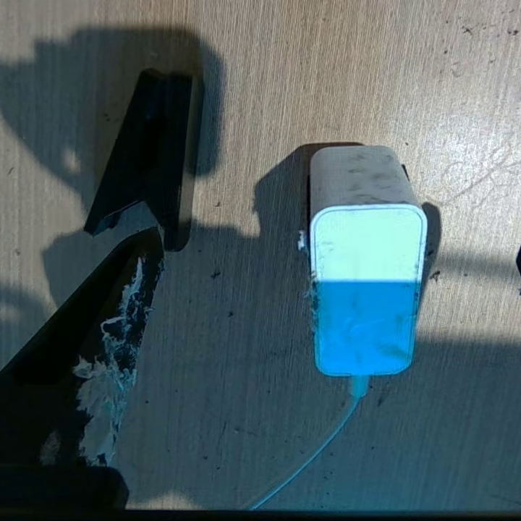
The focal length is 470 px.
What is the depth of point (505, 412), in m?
0.195
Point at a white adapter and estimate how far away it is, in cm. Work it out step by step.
Location: (367, 214)
Opposite edges: (310, 261), (422, 261)
Size in pixels = 422 - 310 = 112 px
Physical size ≈ 2.7 cm
Distance from the camera = focal length * physical size / size in pixels = 470 * 2.7 / 112 = 11.3 cm
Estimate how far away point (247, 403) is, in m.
0.196
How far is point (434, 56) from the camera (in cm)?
16.1
